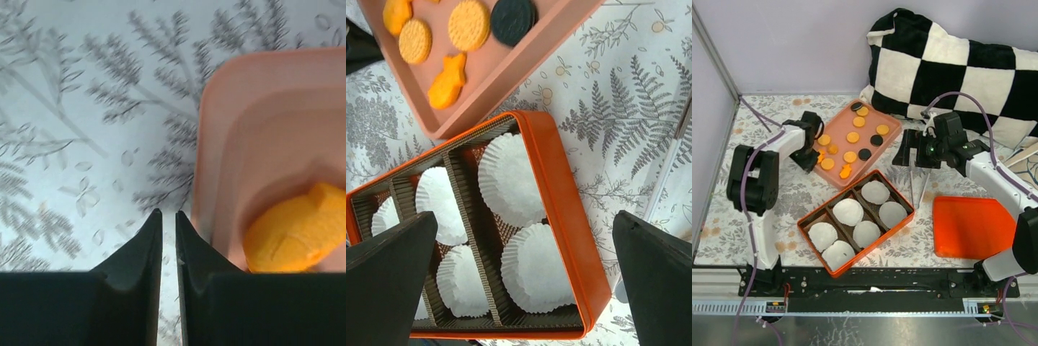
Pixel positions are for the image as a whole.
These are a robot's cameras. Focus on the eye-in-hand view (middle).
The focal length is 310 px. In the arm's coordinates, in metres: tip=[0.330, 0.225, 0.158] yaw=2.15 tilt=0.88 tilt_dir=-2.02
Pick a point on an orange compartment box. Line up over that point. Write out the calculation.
Orange compartment box: at (569, 209)
Where the gripper would land: (616, 174)
Offset right in the picture ≈ -0.032 m
Offset up in the picture ≈ -0.031 m
Picture right, in the arm's axes = (cos(yaw), sin(yaw)) = (cos(2.15), sin(2.15)) = (-0.547, 0.837)
Picture up, in the arm's axes = (-sin(yaw), cos(yaw)) = (-0.837, -0.547)
Move = offset right * picture right + offset up * picture up = -0.032 * (-0.547, 0.837) + (-0.031) * (-0.837, -0.547) = (0.043, -0.010) m
Goal = tip + move = (0.330, 0.225) + (0.043, -0.010) = (0.373, 0.215) m
Distance to move = sqrt(0.043^2 + (-0.010)^2) = 0.044 m
Already lined up (within 0.02 m)? 0.044 >= 0.02, so no
